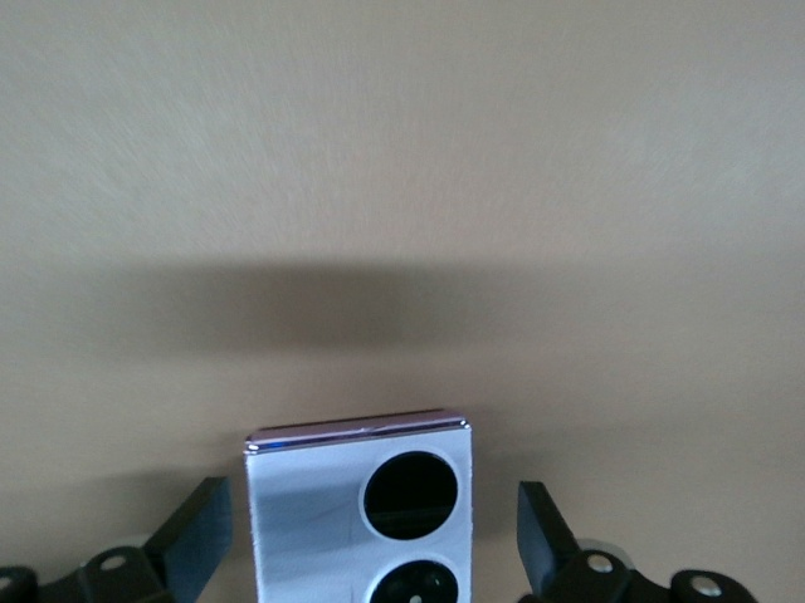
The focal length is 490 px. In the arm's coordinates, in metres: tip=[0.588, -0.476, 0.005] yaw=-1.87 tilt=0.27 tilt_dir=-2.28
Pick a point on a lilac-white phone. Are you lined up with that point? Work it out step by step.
Lilac-white phone: at (359, 509)
Going straight down, the gripper lands at: (375, 491)
Gap right in the image ≈ -0.007 m
Gap up in the image ≈ -0.001 m
Image right, in the arm's axes = (cos(yaw), sin(yaw)) = (cos(-1.87), sin(-1.87)) = (-0.295, -0.956)
Image up, in the arm's axes = (-sin(yaw), cos(yaw)) = (0.956, -0.295)
Move = gap right × image right + gap up × image up = -0.007 × (-0.295, -0.956) + (-0.001) × (0.956, -0.295) = (0.001, 0.007) m
Goal = tip + move = (0.588, -0.476) + (0.001, 0.007) = (0.589, -0.469) m
Length of the move = √(0.001² + 0.007²) = 0.007 m
Lined up (within 0.02 m)? 0.007 < 0.02, so yes
